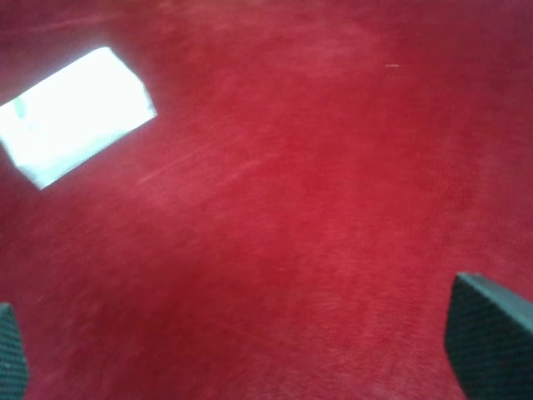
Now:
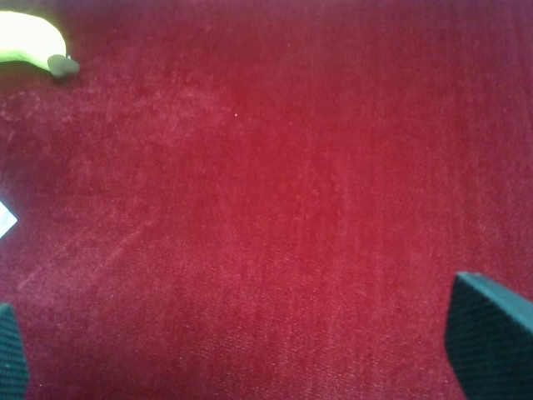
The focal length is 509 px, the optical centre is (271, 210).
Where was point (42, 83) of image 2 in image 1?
out of view
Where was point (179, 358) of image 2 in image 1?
[265, 296]
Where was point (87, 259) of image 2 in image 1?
[206, 173]
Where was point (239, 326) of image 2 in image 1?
[331, 285]
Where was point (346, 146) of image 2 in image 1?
[504, 131]
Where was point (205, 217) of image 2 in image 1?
[328, 166]
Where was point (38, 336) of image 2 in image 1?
[146, 231]
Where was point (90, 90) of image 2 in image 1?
[254, 2]
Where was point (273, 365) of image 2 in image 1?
[354, 335]
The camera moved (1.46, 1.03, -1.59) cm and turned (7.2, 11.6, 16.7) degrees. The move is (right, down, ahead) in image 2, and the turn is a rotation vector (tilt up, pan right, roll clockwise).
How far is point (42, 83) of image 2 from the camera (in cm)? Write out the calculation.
Match in image 1: out of view, so can't triangulate
Depth ≈ 53.8 cm
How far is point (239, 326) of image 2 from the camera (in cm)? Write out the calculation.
Match in image 1: (331, 285)
Lens distortion: small
Without the rotation = (331, 285) rotated by (-7.2, -11.6, -16.7) degrees = (258, 344)
Shift in x = 258 − 239 = 19 px
Pixels from centre = 258 − 271 = -13 px
Depth = (focal length × move right − pixels from centre × move ahead) ÷ shift = (509 × 1.46 − (-13) × (-1.59)) ÷ 19 = (743.14 − 20.67) ÷ 19 = 722.47 ÷ 19 = 38.0 cm
